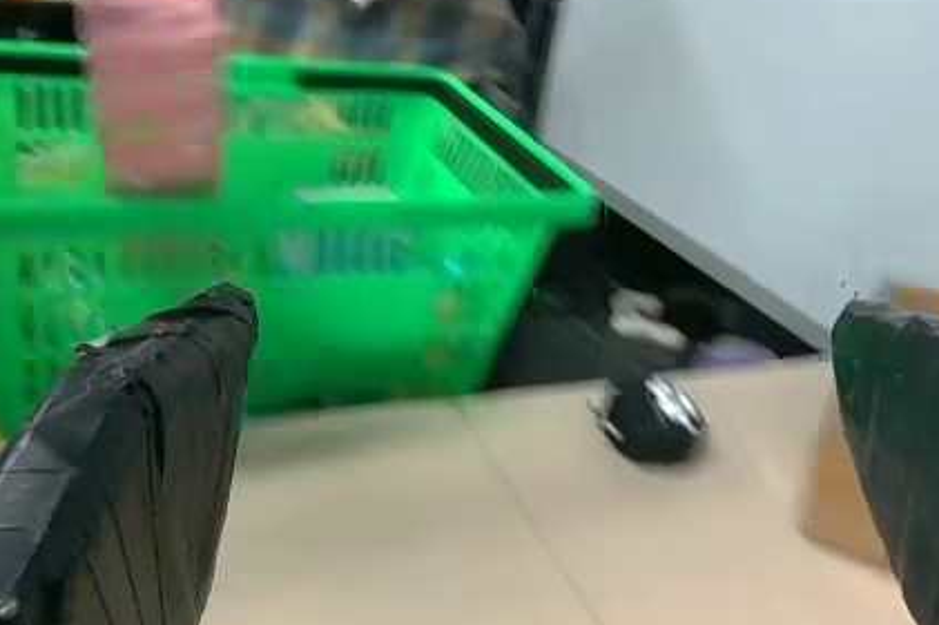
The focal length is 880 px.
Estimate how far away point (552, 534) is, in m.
0.473
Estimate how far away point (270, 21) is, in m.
1.185
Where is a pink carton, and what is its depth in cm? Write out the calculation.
Pixel: (146, 123)
Edges: (92, 83), (219, 78)
Apparent span = sqrt((219 - 92)^2 + (83 - 78)^2) = 127 px
Physical span: about 6.4 cm
Depth = focal length * physical span / apparent span = 880 * 6.4 / 127 = 44.3 cm
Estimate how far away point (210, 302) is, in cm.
9.6
